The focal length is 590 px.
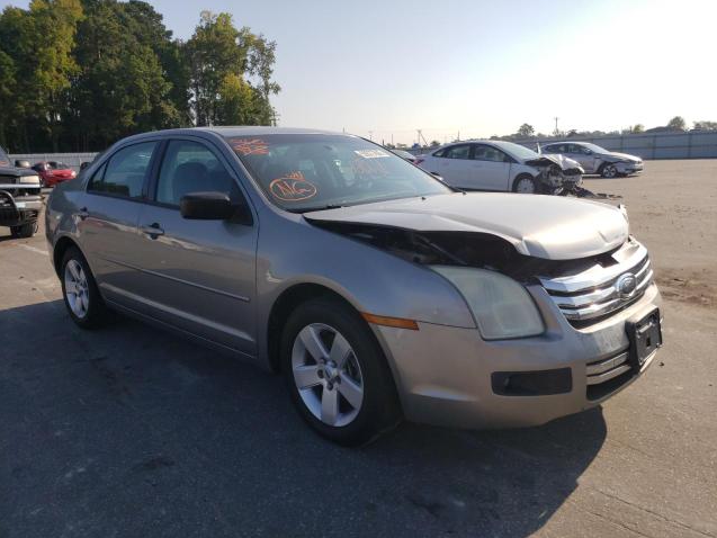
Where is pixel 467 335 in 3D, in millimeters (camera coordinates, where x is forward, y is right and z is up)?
(2543, 470, -288)

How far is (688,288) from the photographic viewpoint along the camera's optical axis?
599cm

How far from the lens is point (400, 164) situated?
4523 mm

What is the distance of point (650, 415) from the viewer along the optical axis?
3.33 metres

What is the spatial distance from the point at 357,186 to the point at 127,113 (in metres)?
53.6

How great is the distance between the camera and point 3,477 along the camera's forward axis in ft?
9.45

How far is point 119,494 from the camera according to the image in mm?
2724

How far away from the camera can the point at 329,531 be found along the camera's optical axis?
7.96 feet

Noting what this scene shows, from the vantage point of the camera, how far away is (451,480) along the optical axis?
2.77 metres

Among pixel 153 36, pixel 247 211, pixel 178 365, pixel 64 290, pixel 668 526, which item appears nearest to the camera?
pixel 668 526

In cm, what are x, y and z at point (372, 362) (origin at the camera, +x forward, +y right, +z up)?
(279, 6, -44)

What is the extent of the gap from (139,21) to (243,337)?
76.9 m

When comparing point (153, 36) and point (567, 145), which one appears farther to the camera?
point (153, 36)

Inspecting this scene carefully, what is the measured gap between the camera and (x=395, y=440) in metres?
3.15

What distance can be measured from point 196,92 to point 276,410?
68129 millimetres

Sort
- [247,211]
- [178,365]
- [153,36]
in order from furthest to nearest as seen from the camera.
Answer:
[153,36] > [178,365] > [247,211]

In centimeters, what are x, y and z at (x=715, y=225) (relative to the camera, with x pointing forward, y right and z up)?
(962, 581, 71)

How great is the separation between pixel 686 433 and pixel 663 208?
10.3 m

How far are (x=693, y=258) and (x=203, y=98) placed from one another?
65.2 meters

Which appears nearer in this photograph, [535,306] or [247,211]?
[535,306]

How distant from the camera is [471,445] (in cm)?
310

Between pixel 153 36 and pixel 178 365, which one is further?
pixel 153 36

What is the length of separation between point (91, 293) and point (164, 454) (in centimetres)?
247
